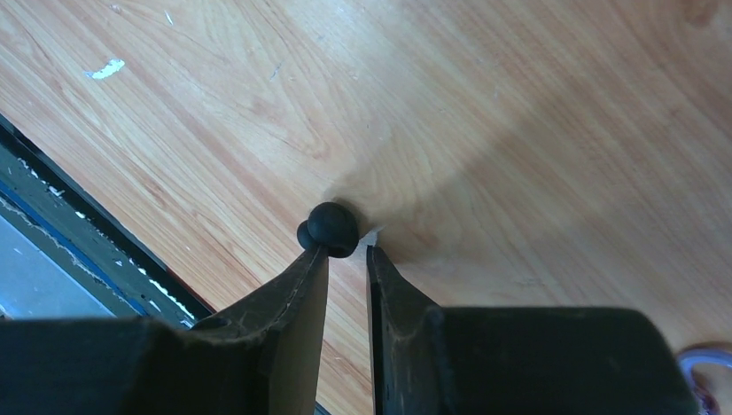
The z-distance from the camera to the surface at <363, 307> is 17.4 cm.
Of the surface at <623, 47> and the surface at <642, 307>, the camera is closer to the surface at <623, 47>.
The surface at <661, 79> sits 8.2 cm from the camera.
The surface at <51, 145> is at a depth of 22.6 cm.
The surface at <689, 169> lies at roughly 8.8 cm from the camera.
